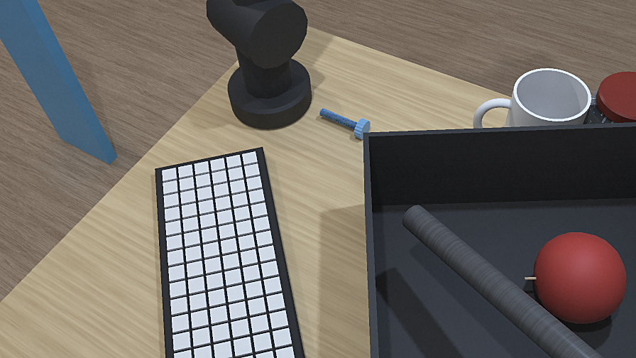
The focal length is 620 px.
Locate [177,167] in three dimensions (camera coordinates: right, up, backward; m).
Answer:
(-0.165, 0.014, -0.733)

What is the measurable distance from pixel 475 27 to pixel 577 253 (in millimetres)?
1739

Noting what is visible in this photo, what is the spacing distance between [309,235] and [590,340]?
29.5cm

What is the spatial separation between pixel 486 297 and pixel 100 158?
5.270 feet

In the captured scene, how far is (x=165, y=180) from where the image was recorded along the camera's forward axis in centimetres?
71.9

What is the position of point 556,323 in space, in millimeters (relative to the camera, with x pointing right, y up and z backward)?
(178, -108, -465)

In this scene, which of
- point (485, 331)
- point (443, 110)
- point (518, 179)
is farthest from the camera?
point (443, 110)

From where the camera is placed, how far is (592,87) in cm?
194.0

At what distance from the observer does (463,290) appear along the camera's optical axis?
0.623 m

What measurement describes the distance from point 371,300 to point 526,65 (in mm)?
1715

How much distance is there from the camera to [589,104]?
0.638 meters

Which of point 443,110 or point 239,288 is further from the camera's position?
point 443,110

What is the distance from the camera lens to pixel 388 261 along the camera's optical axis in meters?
0.649

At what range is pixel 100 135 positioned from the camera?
180.5 cm

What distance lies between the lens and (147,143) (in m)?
1.934

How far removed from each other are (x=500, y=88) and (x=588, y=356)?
1627 mm

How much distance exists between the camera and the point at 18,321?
64.1 cm

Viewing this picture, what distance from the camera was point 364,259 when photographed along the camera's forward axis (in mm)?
656

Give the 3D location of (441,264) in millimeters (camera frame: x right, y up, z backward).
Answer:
(127, -88, -642)

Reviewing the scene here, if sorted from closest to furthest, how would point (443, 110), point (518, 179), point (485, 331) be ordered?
point (485, 331), point (518, 179), point (443, 110)

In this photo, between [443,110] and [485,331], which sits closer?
[485,331]

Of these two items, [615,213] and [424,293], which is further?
[615,213]

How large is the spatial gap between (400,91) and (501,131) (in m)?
0.230
